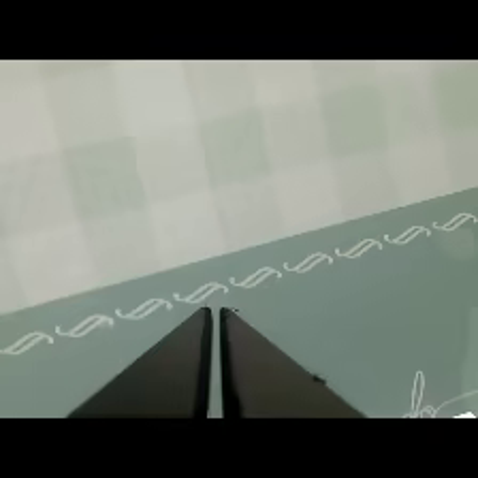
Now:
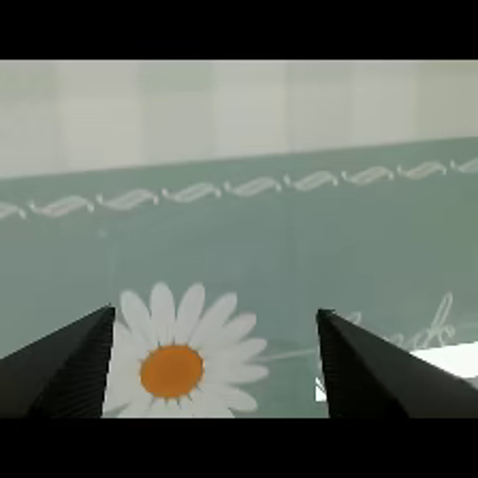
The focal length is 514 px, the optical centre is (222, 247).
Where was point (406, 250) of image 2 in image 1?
[367, 336]
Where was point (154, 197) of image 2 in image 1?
[109, 319]
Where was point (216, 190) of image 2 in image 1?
[170, 305]
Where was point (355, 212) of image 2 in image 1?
[309, 306]
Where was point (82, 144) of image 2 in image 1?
[36, 280]
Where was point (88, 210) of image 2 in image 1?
[48, 342]
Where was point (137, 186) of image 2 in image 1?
[93, 312]
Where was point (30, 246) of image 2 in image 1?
out of view
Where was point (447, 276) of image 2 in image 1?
[414, 355]
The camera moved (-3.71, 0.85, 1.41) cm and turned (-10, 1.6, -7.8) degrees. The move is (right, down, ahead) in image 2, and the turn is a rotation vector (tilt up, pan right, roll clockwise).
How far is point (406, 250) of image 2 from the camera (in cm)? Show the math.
Same point in image 1: (367, 336)
Lens distortion: small
Without the rotation = (367, 336) rotated by (10, -1.6, 7.8) degrees = (342, 263)
Disparity in x = 342 - 406 = -64 px
Pixels from centre = 342 - 222 = 120 px
Depth = (focal length * move right - pixels from centre * move ahead) / disparity = (514 * (-3.71) - 120 * 1.41) / (-64) = (-1906.94 - 169.2) / (-64) = -2076.14 / (-64) = 32.4 cm
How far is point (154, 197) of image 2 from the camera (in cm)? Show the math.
Same point in image 1: (109, 319)
Lens distortion: small
Without the rotation = (109, 319) rotated by (10, -1.6, 7.8) degrees = (92, 212)
Disparity in x = 92 - 154 = -62 px
Pixels from centre = 92 - 222 = -130 px
Depth = (focal length * move right - pixels from centre * move ahead) / disparity = (514 * (-3.71) - (-130) * 1.41) / (-62) = (-1906.94 - (-183.3)) / (-62) = -1723.64 / (-62) = 27.8 cm
